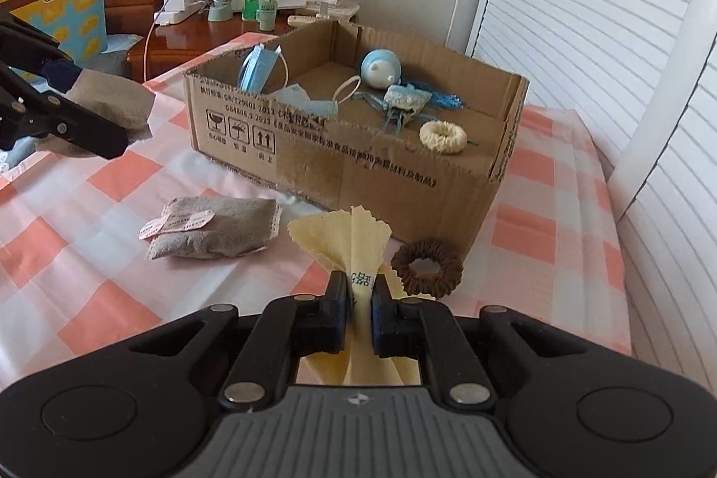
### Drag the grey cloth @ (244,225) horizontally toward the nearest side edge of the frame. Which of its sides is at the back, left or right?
right

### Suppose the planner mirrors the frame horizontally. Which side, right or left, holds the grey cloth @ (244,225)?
right

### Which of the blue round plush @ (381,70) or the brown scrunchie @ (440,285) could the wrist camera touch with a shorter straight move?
the brown scrunchie

